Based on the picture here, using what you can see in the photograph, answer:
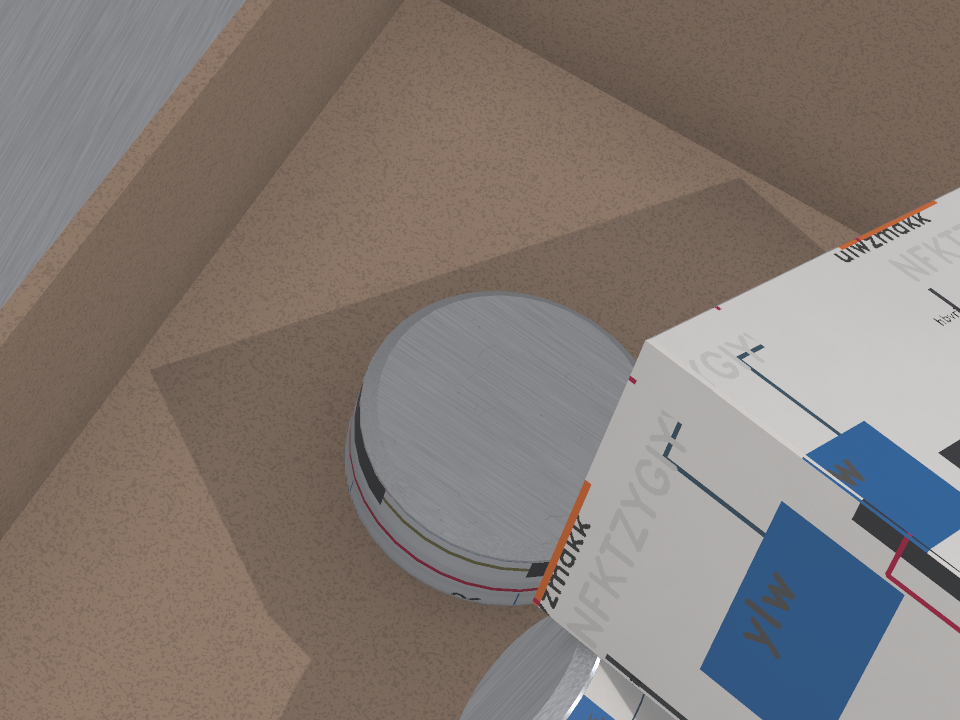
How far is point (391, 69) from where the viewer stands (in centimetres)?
88.8

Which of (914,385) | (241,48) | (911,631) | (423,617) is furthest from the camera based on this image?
(423,617)

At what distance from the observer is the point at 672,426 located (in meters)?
0.649

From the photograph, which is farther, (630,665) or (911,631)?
(630,665)

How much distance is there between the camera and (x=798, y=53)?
845 mm

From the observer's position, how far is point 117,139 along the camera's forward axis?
2.815ft

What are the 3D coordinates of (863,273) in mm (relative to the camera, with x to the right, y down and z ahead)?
(92, -21, 698)

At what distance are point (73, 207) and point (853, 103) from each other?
0.229 m

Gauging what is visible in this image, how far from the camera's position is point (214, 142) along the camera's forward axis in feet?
2.514

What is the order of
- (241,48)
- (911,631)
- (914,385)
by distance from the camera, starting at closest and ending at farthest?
(911,631) → (914,385) → (241,48)

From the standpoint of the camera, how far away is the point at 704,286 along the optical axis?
869 millimetres

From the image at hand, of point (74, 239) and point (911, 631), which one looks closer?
point (911, 631)

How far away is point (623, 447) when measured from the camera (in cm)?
66.0

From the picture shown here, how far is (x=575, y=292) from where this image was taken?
85.9 cm

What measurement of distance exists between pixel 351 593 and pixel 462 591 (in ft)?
0.100

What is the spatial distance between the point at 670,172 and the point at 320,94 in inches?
4.38

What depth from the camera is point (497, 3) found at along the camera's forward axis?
89.3cm

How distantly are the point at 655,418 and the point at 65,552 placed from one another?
20.3 cm

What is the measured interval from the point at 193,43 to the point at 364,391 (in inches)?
5.92

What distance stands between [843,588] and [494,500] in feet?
0.533

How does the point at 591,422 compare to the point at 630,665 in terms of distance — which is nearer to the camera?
the point at 630,665

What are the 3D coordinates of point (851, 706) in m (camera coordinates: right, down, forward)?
(0.082, 0.076, 0.640)

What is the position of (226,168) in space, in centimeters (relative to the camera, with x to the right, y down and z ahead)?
(-6.9, -5.2, 79.6)
